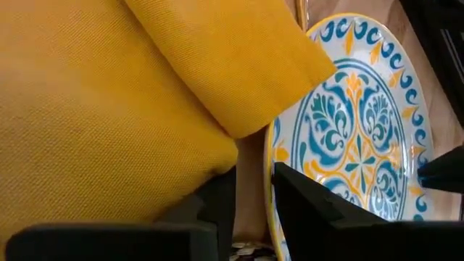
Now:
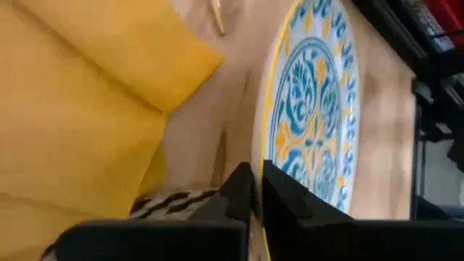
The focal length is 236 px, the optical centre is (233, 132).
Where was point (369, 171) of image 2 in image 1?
hidden
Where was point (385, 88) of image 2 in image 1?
[443, 142]
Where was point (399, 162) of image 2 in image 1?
hidden
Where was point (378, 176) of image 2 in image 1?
hidden
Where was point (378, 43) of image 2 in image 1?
[443, 93]
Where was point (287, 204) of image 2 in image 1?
on the gripper
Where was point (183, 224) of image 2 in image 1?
on the gripper
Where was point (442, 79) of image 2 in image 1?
out of view
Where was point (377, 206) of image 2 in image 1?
out of view
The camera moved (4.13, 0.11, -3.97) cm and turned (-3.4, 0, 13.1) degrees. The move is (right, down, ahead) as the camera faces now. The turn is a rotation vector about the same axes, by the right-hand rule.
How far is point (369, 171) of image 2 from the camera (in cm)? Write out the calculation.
Same point in image 1: hidden, so can't triangulate
Depth by eye ≈ 27.7 cm
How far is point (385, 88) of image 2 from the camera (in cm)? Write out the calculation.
Same point in image 1: (443, 142)
Lens distortion: small
Without the rotation = (443, 142) rotated by (3.4, 0, -13.1) degrees = (439, 80)
Parallax in x = 439 − 385 = 54 px
Pixels from centre = 439 − 233 = 206 px
Depth = (focal length × move right − pixels from centre × move ahead) ÷ parallax = (236 × 4.13 − 206 × (-3.97)) ÷ 54 = (974.68 − (-817.82)) ÷ 54 = 1792.5 ÷ 54 = 33.2 cm
